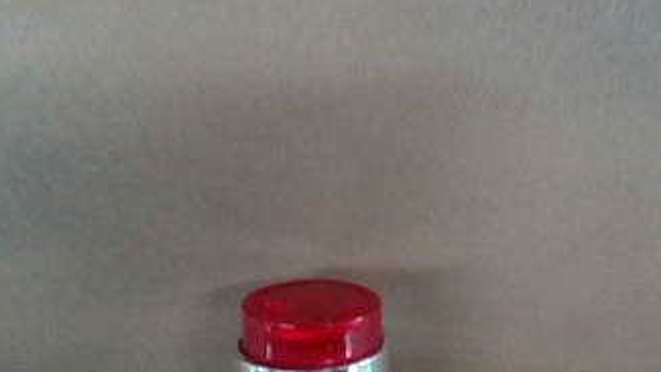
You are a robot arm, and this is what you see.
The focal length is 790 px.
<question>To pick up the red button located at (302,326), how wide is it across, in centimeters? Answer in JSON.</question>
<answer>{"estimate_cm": 2.2}</answer>
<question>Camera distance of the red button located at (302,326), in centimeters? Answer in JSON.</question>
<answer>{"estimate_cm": 12.4}</answer>
